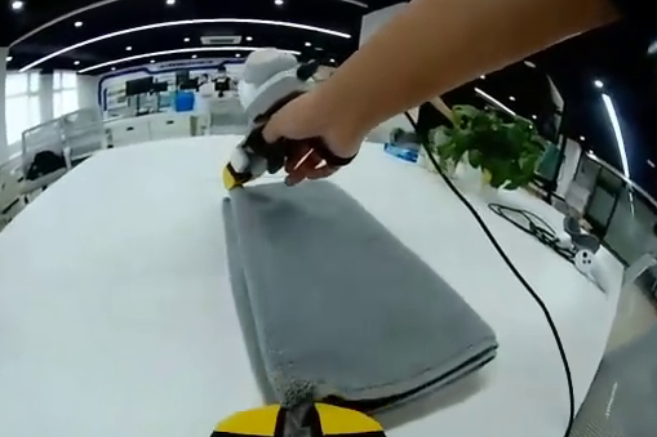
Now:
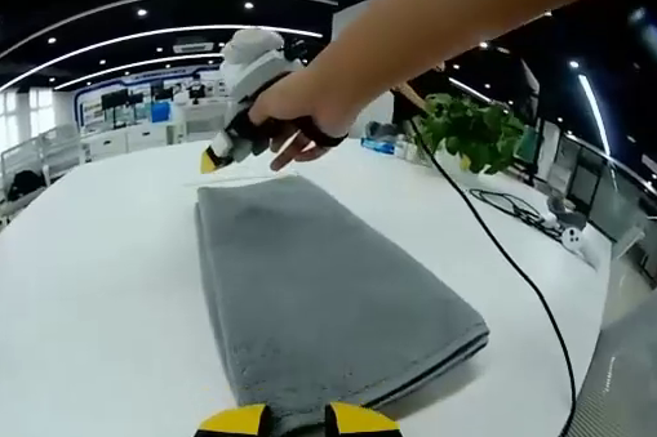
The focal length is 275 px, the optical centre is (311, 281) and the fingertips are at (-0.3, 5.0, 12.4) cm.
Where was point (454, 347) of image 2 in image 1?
[464, 358]
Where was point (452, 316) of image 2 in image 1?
[463, 328]
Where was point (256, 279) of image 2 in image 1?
[283, 278]
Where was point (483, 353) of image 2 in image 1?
[490, 366]
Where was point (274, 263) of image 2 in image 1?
[300, 265]
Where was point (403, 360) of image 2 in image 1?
[415, 366]
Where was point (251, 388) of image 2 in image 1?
[282, 381]
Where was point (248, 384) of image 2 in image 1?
[280, 378]
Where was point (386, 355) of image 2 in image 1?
[400, 361]
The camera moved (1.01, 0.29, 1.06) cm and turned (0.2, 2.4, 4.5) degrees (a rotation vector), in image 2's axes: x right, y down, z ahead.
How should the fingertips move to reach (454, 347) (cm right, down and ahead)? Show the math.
Same point in image 1: (464, 358)
Lens distortion: too large to triangulate
Depth ≈ 15.5 cm
Right of the camera ≈ 9.2 cm
Down from the camera ≈ 4.2 cm
From the fingertips = (right, down, depth) - fingertips = (9.2, 4.2, 15.5) - (-0.3, 5.0, 12.4) = (9.5, -0.8, 3.1) cm
Between the fingers? no
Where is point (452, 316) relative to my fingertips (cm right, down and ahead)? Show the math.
Same point in image 1: (463, 328)
Lens distortion: too large to triangulate
Depth ≈ 17.6 cm
Right of the camera ≈ 10.1 cm
Down from the camera ≈ 2.5 cm
From the fingertips = (right, down, depth) - fingertips = (10.1, 2.5, 17.6) - (-0.3, 5.0, 12.4) = (10.4, -2.5, 5.2) cm
Between the fingers? no
